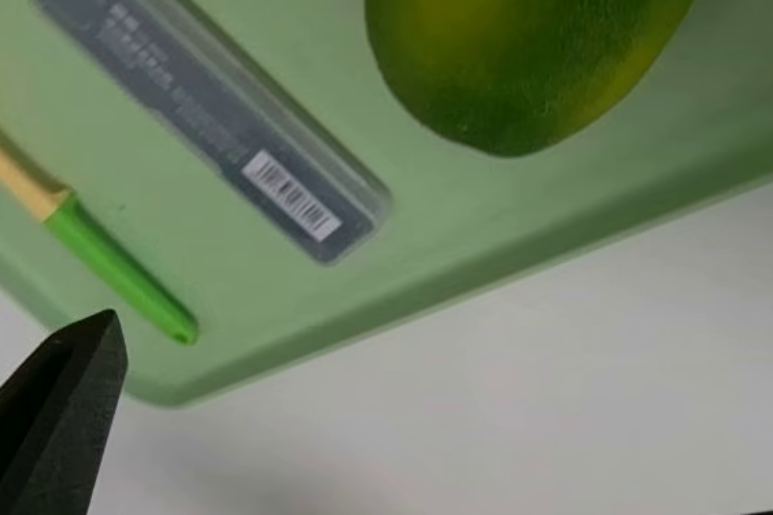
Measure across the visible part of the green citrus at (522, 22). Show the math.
Actual size ~ 6.6 cm
Edge pixels: (366, 22), (681, 22)
Apparent size = 681 - 366 = 315 px
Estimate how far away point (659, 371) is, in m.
0.304
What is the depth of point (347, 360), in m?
0.366
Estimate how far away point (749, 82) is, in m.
0.221
